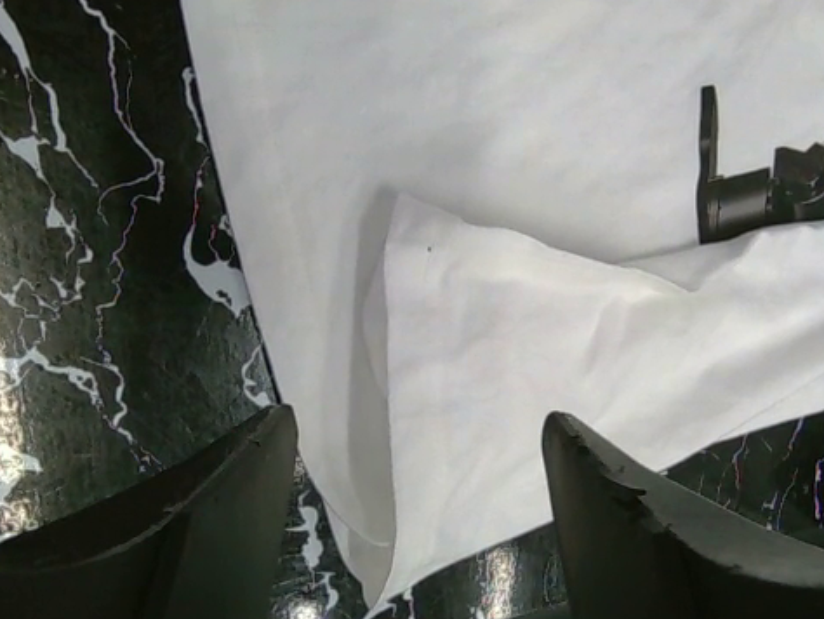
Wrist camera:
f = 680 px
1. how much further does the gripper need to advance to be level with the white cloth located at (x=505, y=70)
15.4 centimetres.
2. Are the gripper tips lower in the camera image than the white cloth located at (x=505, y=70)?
Yes.
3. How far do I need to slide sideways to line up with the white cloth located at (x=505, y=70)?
Right 2.9 centimetres.
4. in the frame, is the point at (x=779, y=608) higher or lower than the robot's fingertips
Lower.
